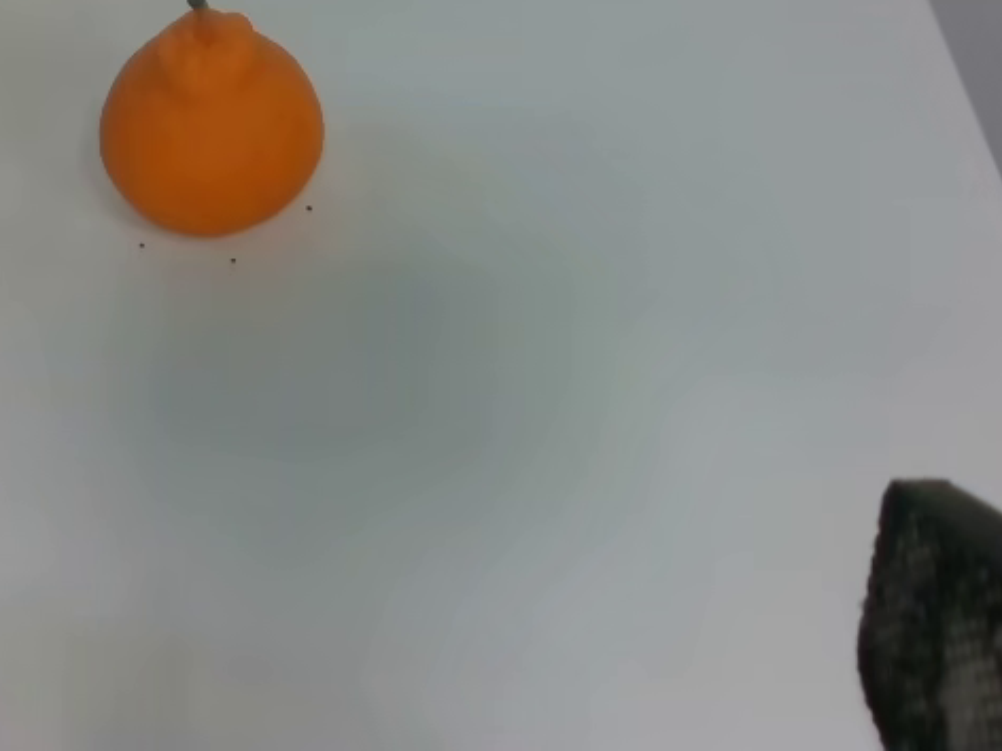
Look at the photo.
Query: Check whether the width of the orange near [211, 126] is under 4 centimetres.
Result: no
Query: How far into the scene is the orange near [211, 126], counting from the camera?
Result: 44.5 centimetres
